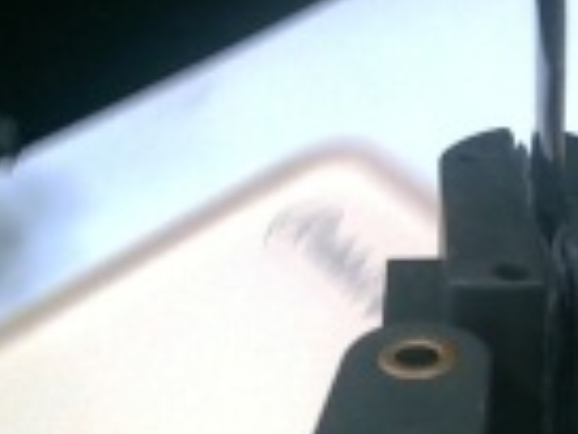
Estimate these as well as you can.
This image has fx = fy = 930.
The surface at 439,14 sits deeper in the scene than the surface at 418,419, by 51.6cm.
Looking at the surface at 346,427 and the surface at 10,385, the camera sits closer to the surface at 346,427.
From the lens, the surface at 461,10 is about 57.2cm away.
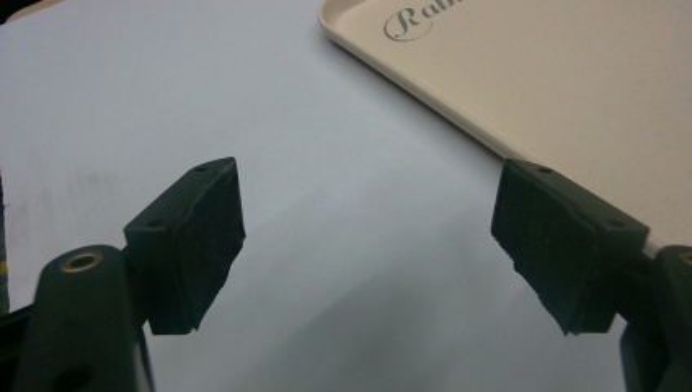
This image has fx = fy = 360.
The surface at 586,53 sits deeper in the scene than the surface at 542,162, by 3.4cm.
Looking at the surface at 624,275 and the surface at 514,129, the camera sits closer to the surface at 624,275.
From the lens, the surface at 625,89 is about 16.3cm away.
